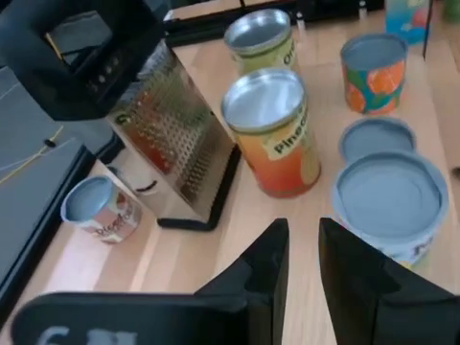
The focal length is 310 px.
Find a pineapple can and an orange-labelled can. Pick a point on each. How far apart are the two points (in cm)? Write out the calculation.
Pineapple can: at (270, 129), depth ~ 22.4 cm
Orange-labelled can: at (374, 71), depth ~ 28.8 cm
Gap across the image ~ 11.6 cm
Depth gap = 28.8 - 22.4 = 6.4 cm
Distance = sqrt(gap across the image**2 + depth gap**2) = sqrt(11.6**2 + 6.4**2) = 13.2 cm
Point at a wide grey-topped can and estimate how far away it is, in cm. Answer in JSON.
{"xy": [391, 200], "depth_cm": 18.4}
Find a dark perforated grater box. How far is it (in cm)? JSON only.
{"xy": [171, 129], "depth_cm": 29.4}
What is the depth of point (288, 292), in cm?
24.5
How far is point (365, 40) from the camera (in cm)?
31.4
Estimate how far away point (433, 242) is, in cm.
24.0
